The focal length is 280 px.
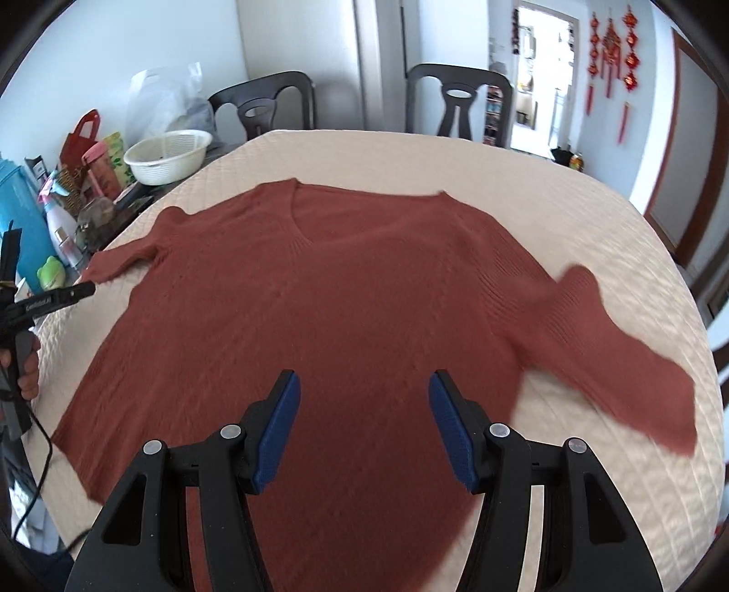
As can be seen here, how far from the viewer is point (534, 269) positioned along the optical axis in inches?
7.95

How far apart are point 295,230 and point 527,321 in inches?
8.50

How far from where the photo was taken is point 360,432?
0.132 meters

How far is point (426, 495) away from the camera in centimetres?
11.0

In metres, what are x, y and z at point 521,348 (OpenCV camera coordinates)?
(0.095, 0.026, 0.147)

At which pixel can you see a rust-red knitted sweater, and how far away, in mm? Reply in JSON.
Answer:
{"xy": [328, 292], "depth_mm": 203}

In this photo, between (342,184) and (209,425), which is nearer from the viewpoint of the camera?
(209,425)

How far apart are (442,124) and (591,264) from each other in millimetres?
954

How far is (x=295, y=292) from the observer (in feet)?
0.674

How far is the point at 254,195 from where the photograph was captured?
12.54 inches

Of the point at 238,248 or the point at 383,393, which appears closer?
the point at 383,393

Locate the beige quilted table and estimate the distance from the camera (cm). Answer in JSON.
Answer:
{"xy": [456, 169], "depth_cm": 36.4}

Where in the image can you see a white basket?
(166, 157)

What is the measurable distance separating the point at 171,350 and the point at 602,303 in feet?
1.072

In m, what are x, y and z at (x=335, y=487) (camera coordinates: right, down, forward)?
(-0.013, 0.088, 0.114)

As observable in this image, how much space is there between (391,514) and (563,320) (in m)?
0.152

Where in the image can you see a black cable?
[48,458]

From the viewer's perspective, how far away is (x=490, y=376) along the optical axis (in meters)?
0.146

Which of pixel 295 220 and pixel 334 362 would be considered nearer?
pixel 334 362

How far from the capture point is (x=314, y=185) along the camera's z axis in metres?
0.329

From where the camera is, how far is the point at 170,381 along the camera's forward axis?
15.6cm
